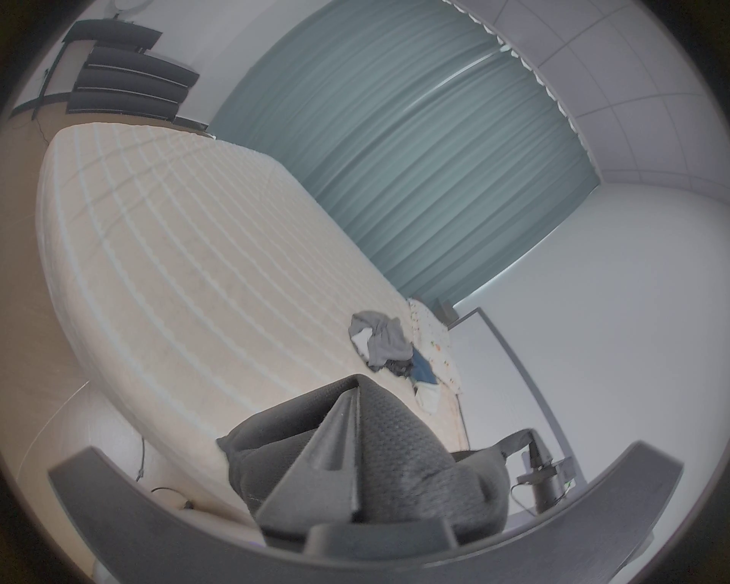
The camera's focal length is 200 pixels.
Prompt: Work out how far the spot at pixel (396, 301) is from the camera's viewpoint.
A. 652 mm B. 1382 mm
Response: B

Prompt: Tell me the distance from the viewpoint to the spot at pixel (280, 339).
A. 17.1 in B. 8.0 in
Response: A

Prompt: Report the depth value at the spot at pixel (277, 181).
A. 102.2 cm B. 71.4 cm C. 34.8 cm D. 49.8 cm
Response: A

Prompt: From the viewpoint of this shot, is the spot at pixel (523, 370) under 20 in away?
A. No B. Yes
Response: A

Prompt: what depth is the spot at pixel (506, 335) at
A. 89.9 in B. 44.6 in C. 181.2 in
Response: B

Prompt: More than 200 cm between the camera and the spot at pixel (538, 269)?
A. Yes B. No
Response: B

